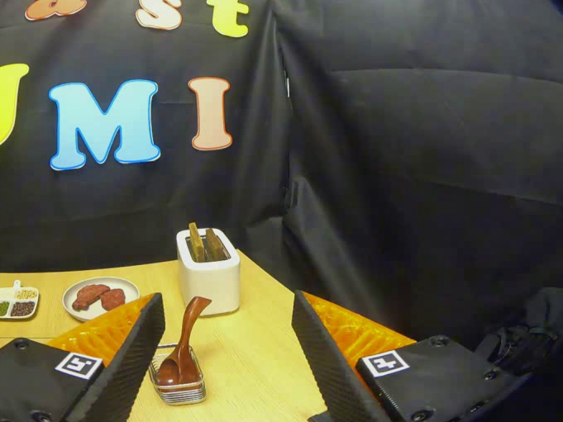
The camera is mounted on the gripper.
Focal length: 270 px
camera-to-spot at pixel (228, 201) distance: 39.0 in
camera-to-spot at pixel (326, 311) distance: 4.9 in
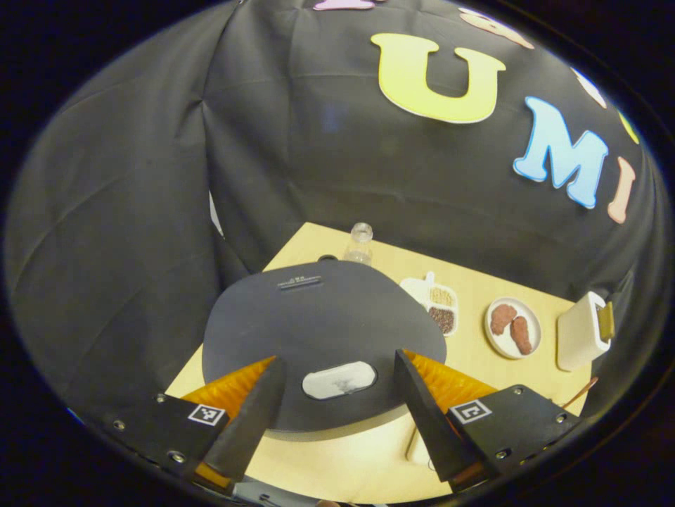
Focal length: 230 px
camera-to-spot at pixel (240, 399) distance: 3.2 in
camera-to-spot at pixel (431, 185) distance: 22.4 in
